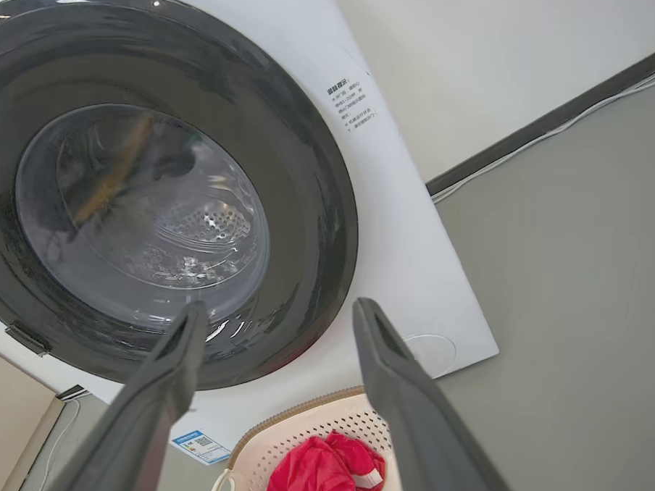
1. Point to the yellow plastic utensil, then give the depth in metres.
can't see any yellow plastic utensil
2. Do you think point (533, 206) or point (103, 145) is closer to the camera?
point (103, 145)
3. If you stretched a string from point (519, 417) straight to the basket near (305, 430), how long would it be? (Unit: metres)
0.300
